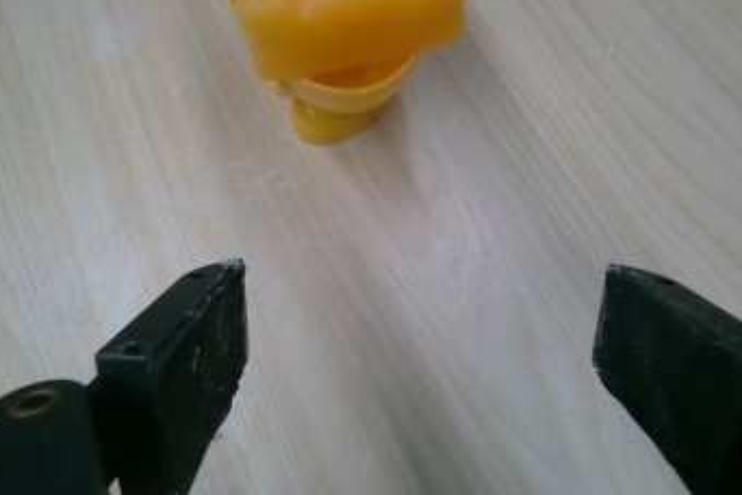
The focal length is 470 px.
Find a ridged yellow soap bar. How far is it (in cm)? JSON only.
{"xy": [320, 31], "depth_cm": 13.9}
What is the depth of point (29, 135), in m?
0.213
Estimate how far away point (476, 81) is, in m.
0.225
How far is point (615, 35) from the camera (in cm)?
23.5
